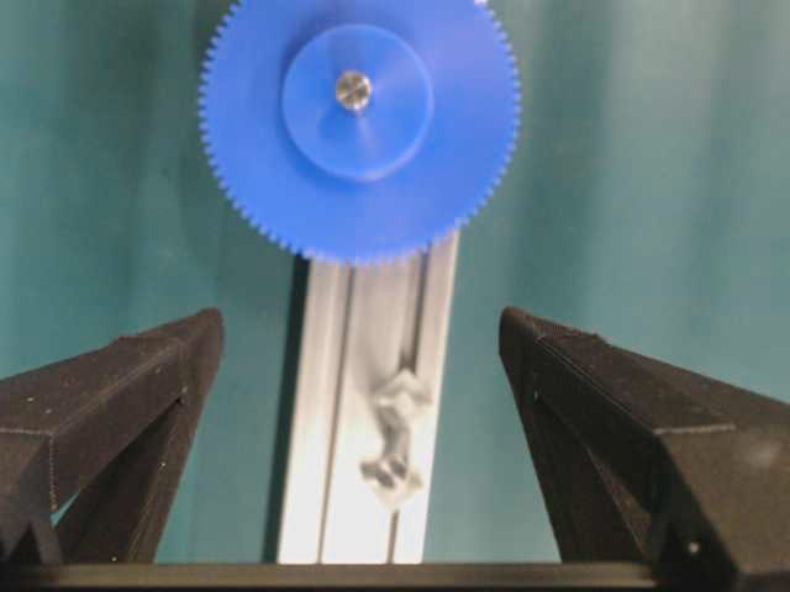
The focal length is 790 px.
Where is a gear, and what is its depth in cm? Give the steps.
Position in the image: (359, 204)
Opposite edges: (203, 131), (517, 131)
Span in the image = 517 - 203 = 314 px
Physical span ≈ 11.2 cm
Depth = focal length · physical span / span in the image = 790 · 11.2 / 314 = 28.2 cm
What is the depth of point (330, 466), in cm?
31.8
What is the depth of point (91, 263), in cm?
33.4
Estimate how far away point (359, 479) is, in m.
0.32
